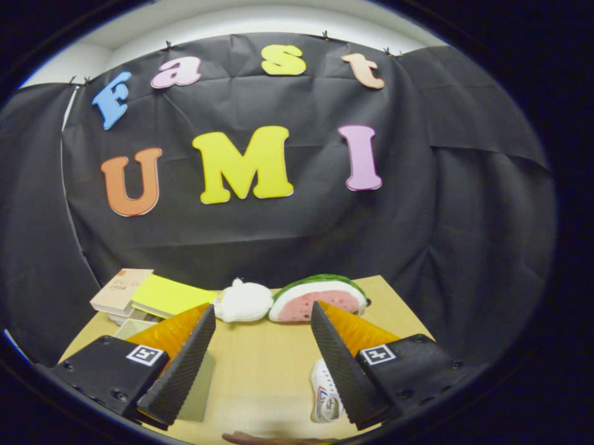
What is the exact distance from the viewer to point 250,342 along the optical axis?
41.5 cm

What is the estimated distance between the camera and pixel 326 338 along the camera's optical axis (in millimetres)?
106

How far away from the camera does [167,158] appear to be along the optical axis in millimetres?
557

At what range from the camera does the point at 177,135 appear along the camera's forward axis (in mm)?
539

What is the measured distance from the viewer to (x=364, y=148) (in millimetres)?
661

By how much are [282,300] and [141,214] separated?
61.6 cm

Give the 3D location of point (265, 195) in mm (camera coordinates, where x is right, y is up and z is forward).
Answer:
(-104, 103, 652)

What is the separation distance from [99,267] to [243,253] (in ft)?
2.489

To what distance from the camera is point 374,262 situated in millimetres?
782

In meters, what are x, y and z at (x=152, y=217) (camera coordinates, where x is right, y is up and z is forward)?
(-0.525, 0.026, 0.592)

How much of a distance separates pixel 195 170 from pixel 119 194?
1.175ft

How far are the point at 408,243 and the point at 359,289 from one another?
1.428ft

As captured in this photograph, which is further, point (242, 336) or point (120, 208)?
point (120, 208)

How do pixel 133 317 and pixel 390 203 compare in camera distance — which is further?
pixel 390 203

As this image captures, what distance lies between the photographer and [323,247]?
0.731 m

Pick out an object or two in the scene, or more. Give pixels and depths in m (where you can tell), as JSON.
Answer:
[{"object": "white shoe", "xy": [326, 395]}, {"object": "table", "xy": [258, 370], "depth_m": 0.324}, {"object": "white plush", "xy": [243, 301], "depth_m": 0.480}, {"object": "watermelon-slice toy", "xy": [319, 298]}]

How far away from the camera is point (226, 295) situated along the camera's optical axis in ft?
1.594
